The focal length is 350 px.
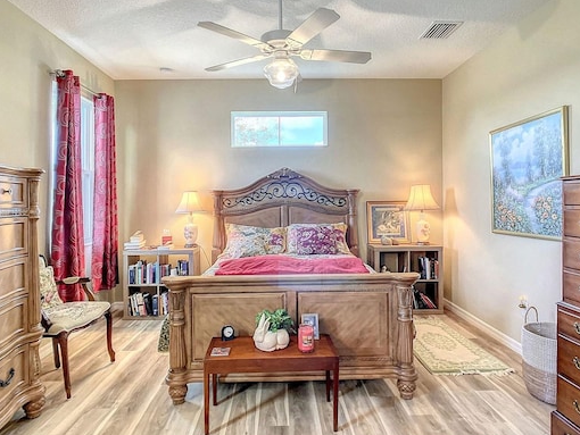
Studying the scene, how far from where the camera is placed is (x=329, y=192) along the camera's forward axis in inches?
178

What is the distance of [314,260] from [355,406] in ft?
4.48

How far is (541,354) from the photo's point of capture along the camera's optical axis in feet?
7.53

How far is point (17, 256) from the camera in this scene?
7.17ft

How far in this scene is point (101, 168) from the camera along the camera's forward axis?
4.06 metres

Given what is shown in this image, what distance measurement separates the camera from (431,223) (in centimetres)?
461

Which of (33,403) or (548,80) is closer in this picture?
(33,403)

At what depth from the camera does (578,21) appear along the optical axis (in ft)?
7.91

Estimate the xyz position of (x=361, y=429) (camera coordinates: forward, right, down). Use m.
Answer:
(2.09, 0.43, 1.26)

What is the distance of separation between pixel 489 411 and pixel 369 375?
2.56 ft

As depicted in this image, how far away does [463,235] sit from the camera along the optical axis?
4106 mm

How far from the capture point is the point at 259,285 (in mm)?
2446

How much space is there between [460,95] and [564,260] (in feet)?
9.26

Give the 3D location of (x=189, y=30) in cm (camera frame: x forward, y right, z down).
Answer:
(318, -90, -169)

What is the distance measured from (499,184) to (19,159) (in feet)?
14.0

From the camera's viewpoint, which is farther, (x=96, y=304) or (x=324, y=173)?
(x=324, y=173)

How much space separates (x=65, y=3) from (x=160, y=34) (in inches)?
29.3

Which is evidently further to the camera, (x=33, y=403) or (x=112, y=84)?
(x=112, y=84)

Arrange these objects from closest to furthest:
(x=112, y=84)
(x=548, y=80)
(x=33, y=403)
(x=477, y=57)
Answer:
1. (x=33, y=403)
2. (x=548, y=80)
3. (x=477, y=57)
4. (x=112, y=84)

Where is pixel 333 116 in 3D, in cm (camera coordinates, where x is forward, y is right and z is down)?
(456, 58, -133)

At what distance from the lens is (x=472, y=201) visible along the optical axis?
3.88 metres

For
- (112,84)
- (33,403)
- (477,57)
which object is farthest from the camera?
(112,84)

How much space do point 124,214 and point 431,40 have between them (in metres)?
4.12
